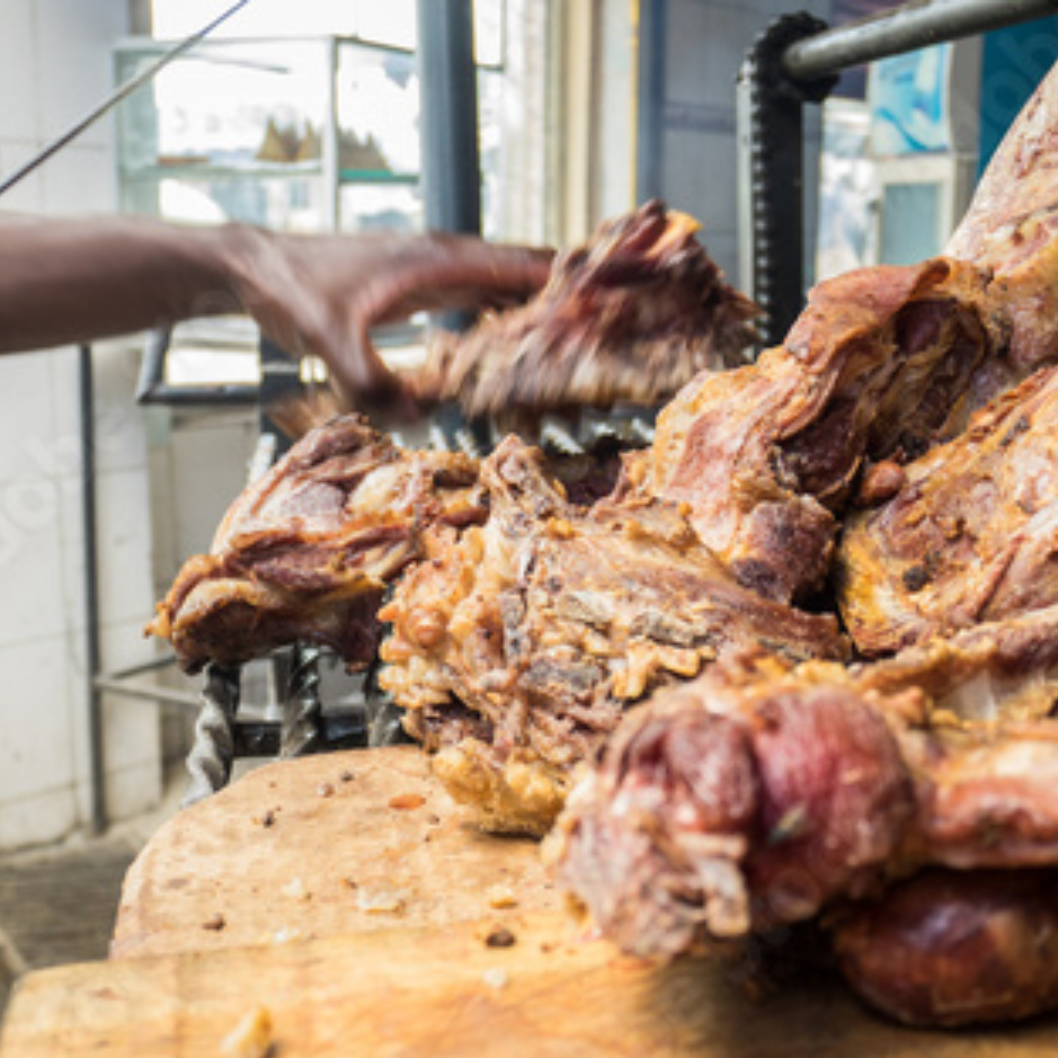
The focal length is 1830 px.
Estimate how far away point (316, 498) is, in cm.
105.1
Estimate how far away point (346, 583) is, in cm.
102.9
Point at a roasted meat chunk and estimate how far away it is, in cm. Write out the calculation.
Pixel: (316, 549)
Opposite edges: (174, 647), (461, 454)
Size in the image = sqrt((461 - 174)^2 + (647 - 454)^2) = 346 px
Real size: about 19.7 cm
Distance = focal length * real size / size in the image = 1830 * 19.7 / 346 = 104.2 cm
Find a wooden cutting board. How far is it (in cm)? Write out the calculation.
Pixel: (322, 860)
Opposite edges: (123, 883), (535, 843)
Size in the image = sqrt((535 - 123)^2 + (883 - 843)^2) = 414 px
Real size: about 20.3 cm
Distance = focal length * real size / size in the image = 1830 * 20.3 / 414 = 89.7 cm
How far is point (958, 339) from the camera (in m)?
1.002
